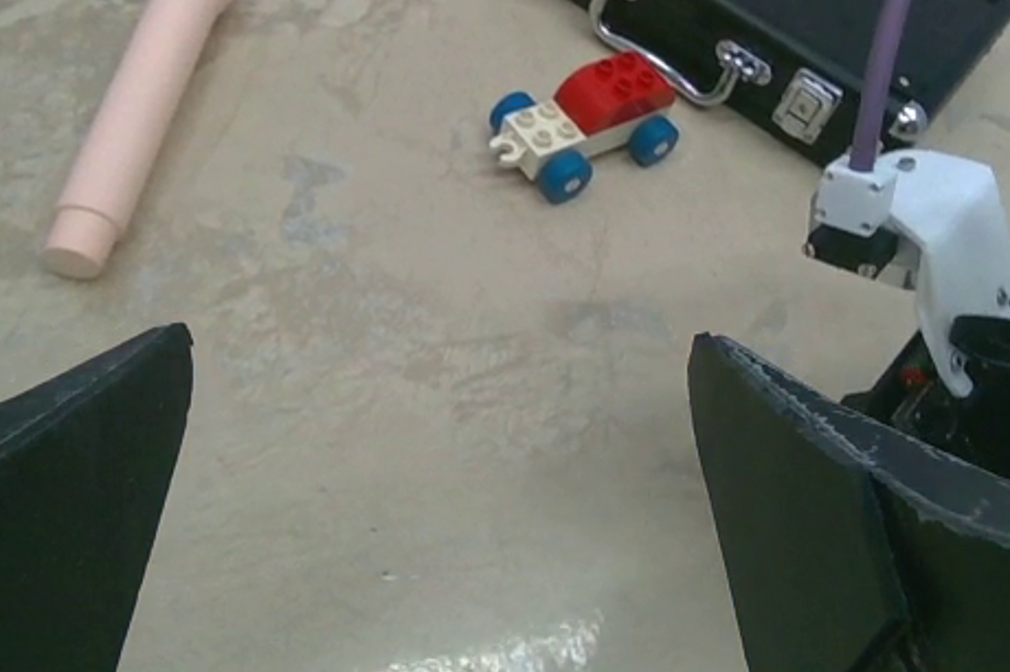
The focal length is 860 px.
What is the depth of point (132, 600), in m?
0.124
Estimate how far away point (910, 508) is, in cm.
7.7
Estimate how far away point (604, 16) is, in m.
0.541
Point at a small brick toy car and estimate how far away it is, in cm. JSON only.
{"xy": [582, 126], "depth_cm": 45.0}
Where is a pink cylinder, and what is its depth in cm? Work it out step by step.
Pixel: (148, 97)
Opposite edges: (108, 87), (175, 115)
Size in pixels = sqrt((175 - 108)**2 + (115 - 87)**2) = 73 px
True size ~ 3.3 cm
Depth = focal length * true size / size in pixels = 860 * 3.3 / 73 = 38.9 cm
